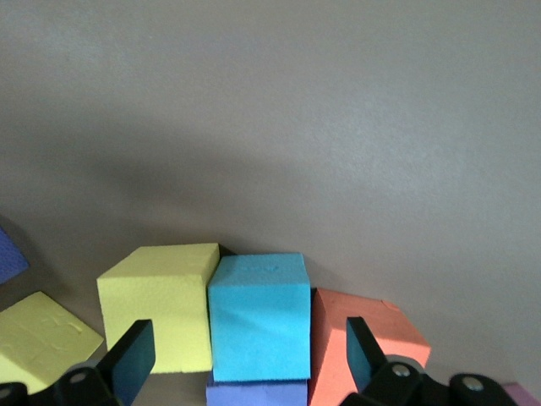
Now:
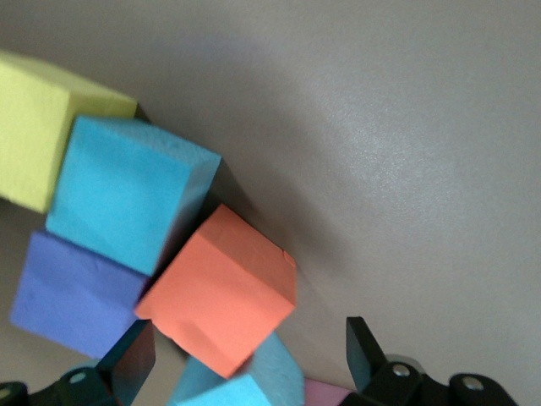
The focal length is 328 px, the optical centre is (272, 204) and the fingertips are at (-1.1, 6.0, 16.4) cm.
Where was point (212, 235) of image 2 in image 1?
[338, 322]
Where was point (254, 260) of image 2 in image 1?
[375, 325]
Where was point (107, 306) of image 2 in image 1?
out of view
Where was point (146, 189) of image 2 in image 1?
[281, 315]
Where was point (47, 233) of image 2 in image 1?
[217, 384]
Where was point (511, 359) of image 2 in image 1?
out of view
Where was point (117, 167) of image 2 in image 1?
[252, 311]
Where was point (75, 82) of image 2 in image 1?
[188, 259]
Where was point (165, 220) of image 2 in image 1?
[304, 331]
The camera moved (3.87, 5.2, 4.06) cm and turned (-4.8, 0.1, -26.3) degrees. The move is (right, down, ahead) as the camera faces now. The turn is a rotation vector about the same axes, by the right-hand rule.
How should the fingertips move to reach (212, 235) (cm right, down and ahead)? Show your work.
In image 1: (338, 322)
Lens distortion: small
Without the rotation = (338, 322) rotated by (4.8, -0.1, 26.3) degrees = (284, 309)
Disparity in y = 309 − 235 = 74 px
Pixels from centre = 309 − 204 = 105 px
Depth = (focal length × move down − pixels from centre × move ahead) ÷ disparity = (328 × 5.2 − 105 × 4.06) ÷ 74 = (1705.6 − 426.3) ÷ 74 = 1279.3 ÷ 74 = 17.3 cm
Right of the camera = (x − centre x) × depth ÷ focal length = (212 − 272) × 17.3 ÷ 328 = -3.2 cm
Down from the camera = (y − centre y) × depth ÷ focal length = (235 − 204) × 17.3 ÷ 328 = 1.6 cm
From the fingertips = (right, down, depth) − fingertips = (-3.2, 1.6, 17.3) − (-1.1, 6.0, 16.4) = (-2.1, -4.4, 0.9) cm
If I closed now, would that point be between the fingertips? no
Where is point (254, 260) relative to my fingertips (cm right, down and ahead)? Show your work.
In image 1: (375, 325)
Lens distortion: small
Without the rotation = (375, 325) rotated by (4.8, -0.1, 26.3) degrees = (315, 327)
Disparity in y = 327 − 260 = 67 px
Pixels from centre = 327 − 204 = 123 px
Depth = (focal length × move down − pixels from centre × move ahead) ÷ disparity = (328 × 5.2 − 123 × 4.06) ÷ 67 = (1705.6 − 499.38) ÷ 67 = 1206.22 ÷ 67 = 18.0 cm
Right of the camera = (x − centre x) × depth ÷ focal length = (254 − 272) × 18.0 ÷ 328 = -1.0 cm
Down from the camera = (y − centre y) × depth ÷ focal length = (260 − 204) × 18.0 ÷ 328 = 3.1 cm
From the fingertips = (right, down, depth) − fingertips = (-1.0, 3.1, 18.0) − (-1.1, 6.0, 16.4) = (0.1, -2.9, 1.6) cm
If I closed now, would that point be between the fingertips? no
